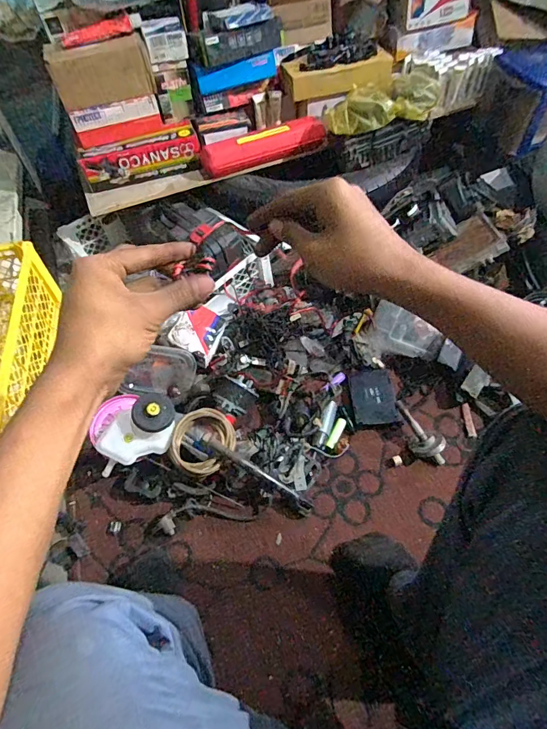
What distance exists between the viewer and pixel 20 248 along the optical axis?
0.751 meters

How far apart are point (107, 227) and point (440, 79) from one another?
2.959ft

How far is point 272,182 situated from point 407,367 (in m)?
0.532

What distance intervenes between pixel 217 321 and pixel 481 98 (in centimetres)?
90.3

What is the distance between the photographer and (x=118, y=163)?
0.909 metres

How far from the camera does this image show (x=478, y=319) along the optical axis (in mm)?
299

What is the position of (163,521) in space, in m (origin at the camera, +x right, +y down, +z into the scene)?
(-0.200, 0.285, 0.752)

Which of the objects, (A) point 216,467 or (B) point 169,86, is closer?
(A) point 216,467

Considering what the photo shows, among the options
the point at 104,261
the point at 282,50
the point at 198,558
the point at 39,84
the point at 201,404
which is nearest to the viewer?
the point at 104,261

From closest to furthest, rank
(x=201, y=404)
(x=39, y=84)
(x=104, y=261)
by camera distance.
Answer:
(x=104, y=261), (x=201, y=404), (x=39, y=84)

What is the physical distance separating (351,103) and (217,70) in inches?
11.42

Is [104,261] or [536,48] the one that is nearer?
[104,261]

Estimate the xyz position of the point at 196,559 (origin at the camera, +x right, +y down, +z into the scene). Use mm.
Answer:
(-136, 345, 736)

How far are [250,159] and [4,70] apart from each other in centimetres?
68.1

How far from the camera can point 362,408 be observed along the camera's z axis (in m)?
0.865

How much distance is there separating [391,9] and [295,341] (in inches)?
31.60

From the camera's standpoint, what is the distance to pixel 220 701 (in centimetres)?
33.0

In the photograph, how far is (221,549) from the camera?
741 millimetres

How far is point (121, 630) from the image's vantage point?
0.919 feet

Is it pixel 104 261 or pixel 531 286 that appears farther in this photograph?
pixel 531 286

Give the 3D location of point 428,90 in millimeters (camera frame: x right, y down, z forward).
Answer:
(329, -580, 880)

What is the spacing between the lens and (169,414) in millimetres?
754

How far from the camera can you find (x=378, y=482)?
0.799 meters
